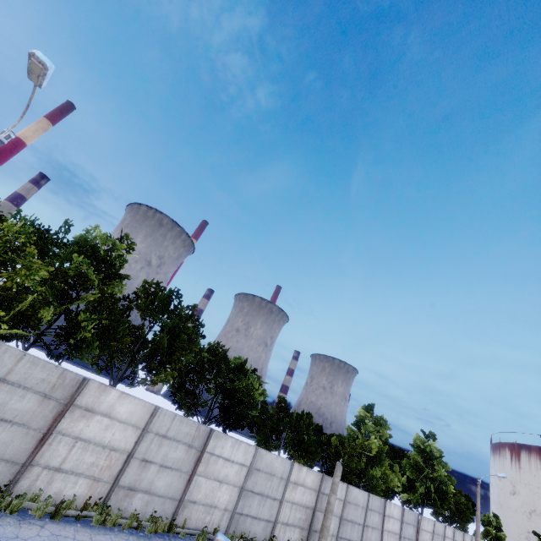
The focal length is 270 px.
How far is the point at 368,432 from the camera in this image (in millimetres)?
24750

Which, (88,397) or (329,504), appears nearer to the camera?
(88,397)

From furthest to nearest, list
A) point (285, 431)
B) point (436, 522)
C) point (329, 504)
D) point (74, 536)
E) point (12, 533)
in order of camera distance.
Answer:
1. point (436, 522)
2. point (285, 431)
3. point (329, 504)
4. point (74, 536)
5. point (12, 533)

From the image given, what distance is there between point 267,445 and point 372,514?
28.9 ft

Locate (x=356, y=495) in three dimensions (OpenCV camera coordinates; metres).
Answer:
(5.93, 15.56, 18.69)

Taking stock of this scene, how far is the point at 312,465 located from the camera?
21.4m

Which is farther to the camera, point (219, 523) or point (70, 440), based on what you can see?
point (219, 523)

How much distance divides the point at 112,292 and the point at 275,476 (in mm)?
12931

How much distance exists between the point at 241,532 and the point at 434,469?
2795 cm

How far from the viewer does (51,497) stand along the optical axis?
8422 millimetres

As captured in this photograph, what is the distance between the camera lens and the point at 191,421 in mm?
12195

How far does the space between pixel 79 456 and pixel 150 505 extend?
11.7ft

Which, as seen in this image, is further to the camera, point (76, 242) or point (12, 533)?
point (76, 242)

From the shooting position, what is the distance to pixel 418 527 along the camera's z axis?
23.2m

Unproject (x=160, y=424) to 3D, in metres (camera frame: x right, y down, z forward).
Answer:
(-4.63, 6.47, 11.35)

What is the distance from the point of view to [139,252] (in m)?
75.3

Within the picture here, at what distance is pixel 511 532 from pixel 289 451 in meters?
107

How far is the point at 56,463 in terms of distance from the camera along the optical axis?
912 cm

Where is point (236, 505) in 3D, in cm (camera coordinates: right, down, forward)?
(-164, 1127, 1295)

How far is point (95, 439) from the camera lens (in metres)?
9.89

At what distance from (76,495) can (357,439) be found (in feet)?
76.5

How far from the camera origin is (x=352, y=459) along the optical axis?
72.3 feet

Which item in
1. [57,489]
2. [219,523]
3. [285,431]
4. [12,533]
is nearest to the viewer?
[12,533]
